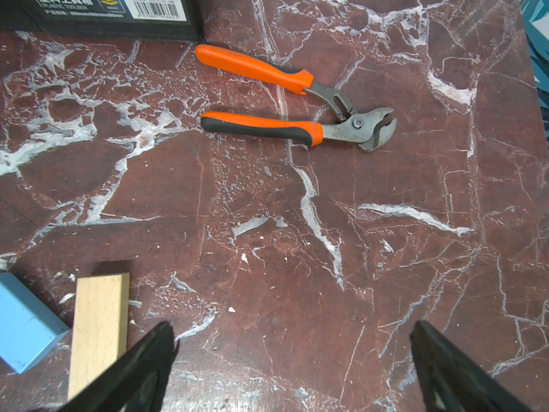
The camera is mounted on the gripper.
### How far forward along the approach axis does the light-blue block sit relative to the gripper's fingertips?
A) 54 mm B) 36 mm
A

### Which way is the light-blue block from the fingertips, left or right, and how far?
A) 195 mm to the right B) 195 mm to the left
B

